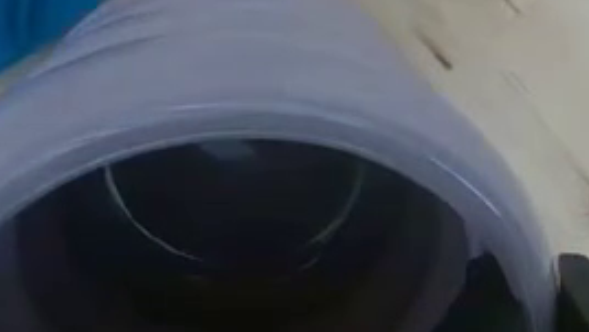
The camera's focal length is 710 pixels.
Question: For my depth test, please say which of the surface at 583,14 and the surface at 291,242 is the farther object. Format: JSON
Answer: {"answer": "surface at 583,14"}

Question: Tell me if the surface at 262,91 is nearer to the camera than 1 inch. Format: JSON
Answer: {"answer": false}

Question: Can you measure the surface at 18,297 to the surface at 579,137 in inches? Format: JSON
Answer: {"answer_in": 6.4}

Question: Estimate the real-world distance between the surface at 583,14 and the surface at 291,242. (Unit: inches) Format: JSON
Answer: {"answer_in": 4.5}

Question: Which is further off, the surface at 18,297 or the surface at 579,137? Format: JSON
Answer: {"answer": "surface at 579,137"}

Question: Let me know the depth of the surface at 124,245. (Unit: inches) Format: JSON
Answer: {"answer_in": 5.9}

